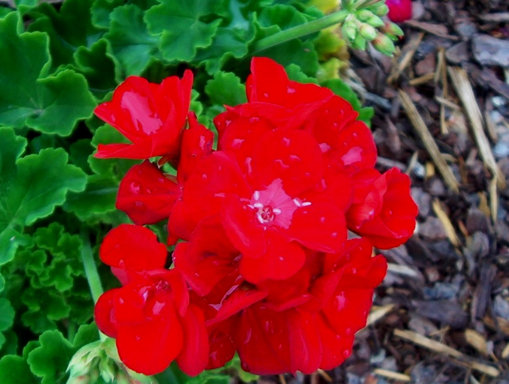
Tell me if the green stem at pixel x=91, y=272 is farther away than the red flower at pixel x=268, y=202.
Yes.
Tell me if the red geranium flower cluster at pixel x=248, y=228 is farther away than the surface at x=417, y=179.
No.
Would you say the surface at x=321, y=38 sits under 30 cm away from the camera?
No.
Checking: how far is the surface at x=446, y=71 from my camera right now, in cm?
47.0 cm.
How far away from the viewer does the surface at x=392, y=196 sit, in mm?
268 mm.
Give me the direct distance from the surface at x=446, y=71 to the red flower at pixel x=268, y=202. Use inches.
9.5 in.
